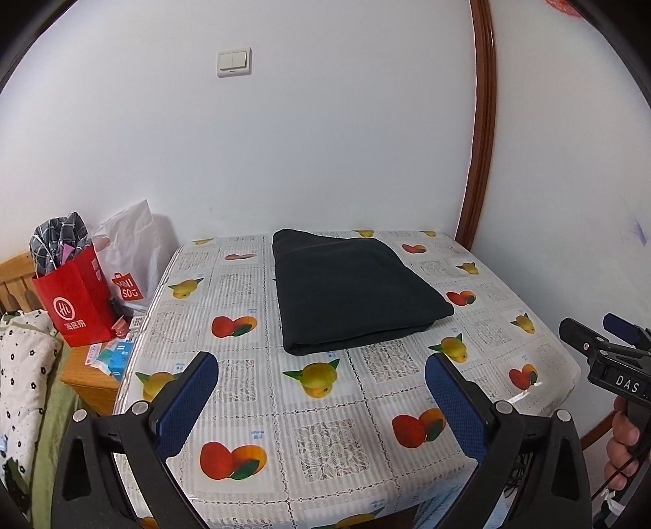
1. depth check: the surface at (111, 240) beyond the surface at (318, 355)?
Yes
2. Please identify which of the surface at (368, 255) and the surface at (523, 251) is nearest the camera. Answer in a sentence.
The surface at (368, 255) is in front.
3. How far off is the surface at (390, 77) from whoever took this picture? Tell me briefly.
About 20.5 inches.
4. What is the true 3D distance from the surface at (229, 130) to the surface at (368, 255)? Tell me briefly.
About 19.2 inches.
